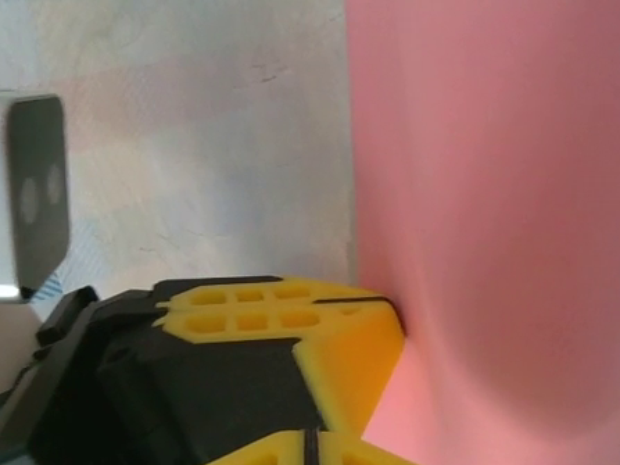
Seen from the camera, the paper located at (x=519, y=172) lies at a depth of 11 cm.
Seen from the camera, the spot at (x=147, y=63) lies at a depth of 24 cm.
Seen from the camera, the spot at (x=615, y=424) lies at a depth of 11 cm.
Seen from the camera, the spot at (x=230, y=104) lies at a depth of 19 cm.
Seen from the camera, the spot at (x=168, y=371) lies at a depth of 12 cm.
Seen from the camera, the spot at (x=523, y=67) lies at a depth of 10 cm.
